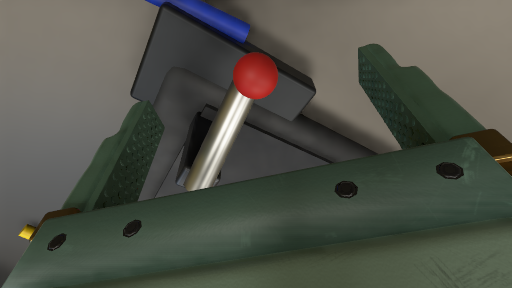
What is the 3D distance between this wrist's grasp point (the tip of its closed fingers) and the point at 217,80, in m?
0.072

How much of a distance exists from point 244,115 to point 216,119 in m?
0.017

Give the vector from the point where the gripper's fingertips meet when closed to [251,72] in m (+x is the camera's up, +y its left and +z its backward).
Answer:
(0.009, 0.001, 0.003)

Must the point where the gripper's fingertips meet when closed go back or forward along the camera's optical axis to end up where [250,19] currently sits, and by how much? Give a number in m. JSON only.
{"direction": "forward", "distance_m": 0.059}

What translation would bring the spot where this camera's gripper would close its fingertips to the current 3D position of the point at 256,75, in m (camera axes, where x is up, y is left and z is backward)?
(0.008, -0.002, 0.003)

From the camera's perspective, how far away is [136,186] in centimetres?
12.4

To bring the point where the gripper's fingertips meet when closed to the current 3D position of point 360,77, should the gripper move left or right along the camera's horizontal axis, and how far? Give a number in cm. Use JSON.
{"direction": "right", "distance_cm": 5.4}

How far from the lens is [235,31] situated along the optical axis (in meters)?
0.199

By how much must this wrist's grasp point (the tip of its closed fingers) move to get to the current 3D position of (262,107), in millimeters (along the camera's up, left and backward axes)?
(2, -7, -80)

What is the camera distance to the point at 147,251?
60 millimetres

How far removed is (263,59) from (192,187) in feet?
0.285

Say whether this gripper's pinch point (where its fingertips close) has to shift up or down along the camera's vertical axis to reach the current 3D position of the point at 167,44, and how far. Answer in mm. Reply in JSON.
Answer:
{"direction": "up", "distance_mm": 41}

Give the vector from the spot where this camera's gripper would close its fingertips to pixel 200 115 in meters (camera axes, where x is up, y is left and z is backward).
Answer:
(-0.006, 0.042, -0.071)

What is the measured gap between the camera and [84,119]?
26.2 centimetres

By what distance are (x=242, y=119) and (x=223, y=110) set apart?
0.041 feet

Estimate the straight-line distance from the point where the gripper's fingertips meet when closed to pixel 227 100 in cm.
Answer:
2.1

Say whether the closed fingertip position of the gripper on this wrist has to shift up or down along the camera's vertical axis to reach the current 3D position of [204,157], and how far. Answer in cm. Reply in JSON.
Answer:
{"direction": "down", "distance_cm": 3.7}

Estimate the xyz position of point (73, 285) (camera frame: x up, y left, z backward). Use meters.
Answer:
(-0.031, 0.039, -0.060)

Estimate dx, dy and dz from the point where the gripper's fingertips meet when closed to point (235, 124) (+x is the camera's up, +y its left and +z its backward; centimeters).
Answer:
(-1.7, 1.0, -1.6)

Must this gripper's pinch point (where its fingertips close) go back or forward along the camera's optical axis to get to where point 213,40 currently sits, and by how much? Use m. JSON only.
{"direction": "forward", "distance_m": 0.044}
